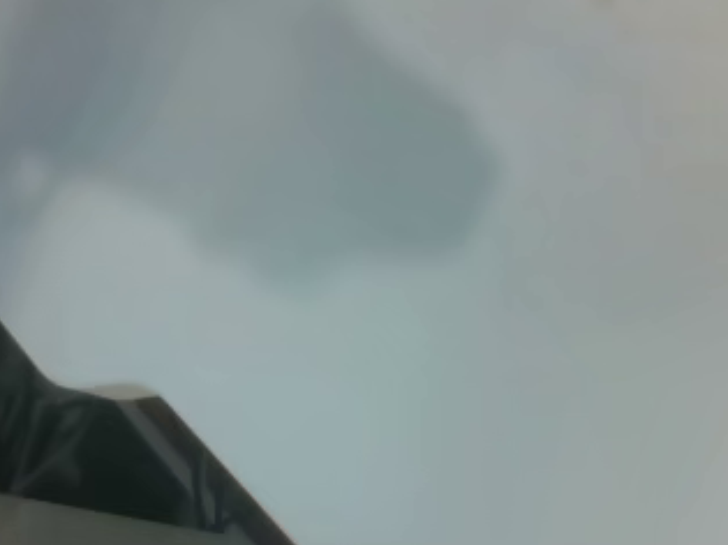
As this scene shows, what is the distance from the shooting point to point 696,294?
0.230 metres

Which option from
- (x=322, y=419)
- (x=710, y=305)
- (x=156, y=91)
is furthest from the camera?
(x=156, y=91)

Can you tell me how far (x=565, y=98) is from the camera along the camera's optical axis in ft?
0.855

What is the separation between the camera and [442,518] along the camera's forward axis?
255 millimetres

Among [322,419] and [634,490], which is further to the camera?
[322,419]

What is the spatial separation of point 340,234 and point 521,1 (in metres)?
0.060

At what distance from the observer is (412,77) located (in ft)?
0.957

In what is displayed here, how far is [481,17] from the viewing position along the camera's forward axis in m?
0.281

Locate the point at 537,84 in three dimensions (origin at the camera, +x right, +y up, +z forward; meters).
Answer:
(0.032, 0.035, 0.266)

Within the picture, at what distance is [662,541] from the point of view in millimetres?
222

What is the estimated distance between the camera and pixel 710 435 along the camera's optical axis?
0.221m

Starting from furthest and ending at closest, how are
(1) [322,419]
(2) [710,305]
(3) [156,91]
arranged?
1. (3) [156,91]
2. (1) [322,419]
3. (2) [710,305]

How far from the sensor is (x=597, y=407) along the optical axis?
0.238 m

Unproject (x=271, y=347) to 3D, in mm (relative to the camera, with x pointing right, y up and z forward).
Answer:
(-20, -16, 304)

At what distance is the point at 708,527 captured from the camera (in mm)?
217

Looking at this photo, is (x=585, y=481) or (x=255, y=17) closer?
(x=585, y=481)

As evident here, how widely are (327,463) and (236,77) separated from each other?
0.108m

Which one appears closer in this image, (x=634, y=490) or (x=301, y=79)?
(x=634, y=490)

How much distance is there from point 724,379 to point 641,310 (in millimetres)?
20

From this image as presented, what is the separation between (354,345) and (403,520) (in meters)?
0.040

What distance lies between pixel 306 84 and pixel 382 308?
64 millimetres

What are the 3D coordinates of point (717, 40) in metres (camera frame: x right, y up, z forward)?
(0.059, 0.038, 0.240)

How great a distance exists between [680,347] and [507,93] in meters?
0.067
